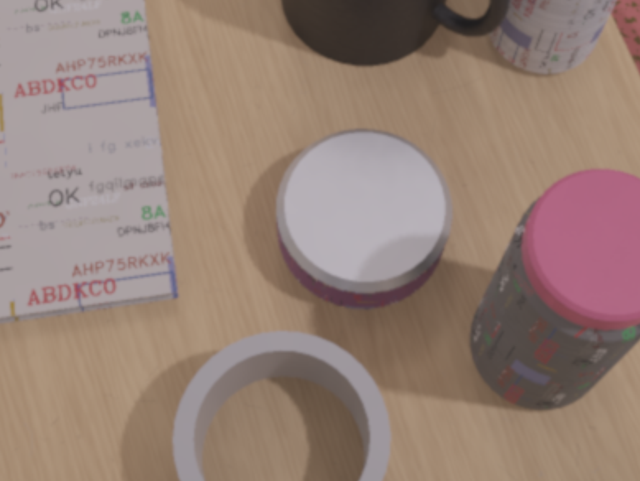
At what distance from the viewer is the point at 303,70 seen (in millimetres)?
624

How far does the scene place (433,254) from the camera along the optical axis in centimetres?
55.4

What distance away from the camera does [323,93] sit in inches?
24.39

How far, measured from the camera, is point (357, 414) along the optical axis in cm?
54.3

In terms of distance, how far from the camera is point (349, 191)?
1.845ft

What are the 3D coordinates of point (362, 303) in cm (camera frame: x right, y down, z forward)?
(2.1, 3.0, 56.6)

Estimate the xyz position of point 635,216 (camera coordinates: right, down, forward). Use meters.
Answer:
(0.119, -0.009, 0.439)

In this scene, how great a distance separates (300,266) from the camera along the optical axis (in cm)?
55.4

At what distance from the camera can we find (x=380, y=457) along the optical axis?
0.506m

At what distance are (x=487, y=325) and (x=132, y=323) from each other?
0.175 meters

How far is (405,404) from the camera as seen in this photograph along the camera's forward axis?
1.846 ft

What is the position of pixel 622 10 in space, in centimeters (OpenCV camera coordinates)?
(34.9, -26.5, 133.9)

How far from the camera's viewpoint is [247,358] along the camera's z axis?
52.0 centimetres

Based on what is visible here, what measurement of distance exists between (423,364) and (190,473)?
131mm
